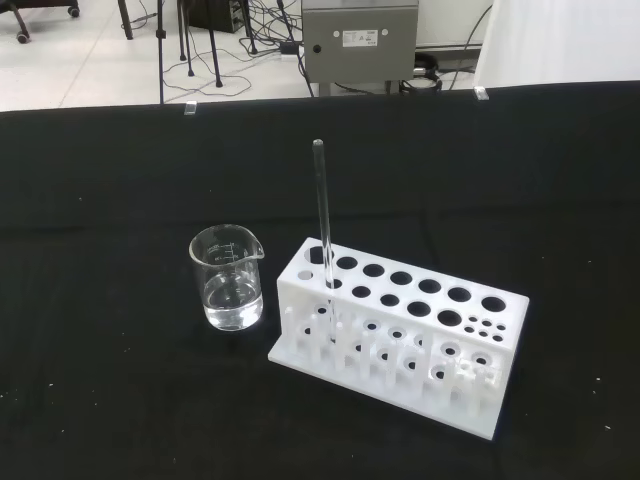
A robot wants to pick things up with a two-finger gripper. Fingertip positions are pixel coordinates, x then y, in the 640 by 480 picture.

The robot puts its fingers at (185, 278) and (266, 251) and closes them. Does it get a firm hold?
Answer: Yes

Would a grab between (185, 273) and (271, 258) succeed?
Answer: Yes

